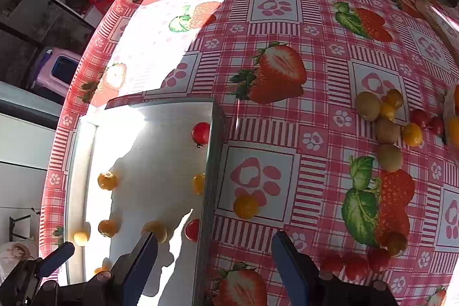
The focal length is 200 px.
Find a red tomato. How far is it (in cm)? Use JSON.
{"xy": [201, 129], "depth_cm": 18.7}
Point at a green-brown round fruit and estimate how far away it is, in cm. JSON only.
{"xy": [366, 101], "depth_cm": 13.4}
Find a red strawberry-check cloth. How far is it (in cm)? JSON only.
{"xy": [203, 22], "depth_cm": 22.8}
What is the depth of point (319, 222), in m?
0.16
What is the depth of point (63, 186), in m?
0.26
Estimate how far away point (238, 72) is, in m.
0.20
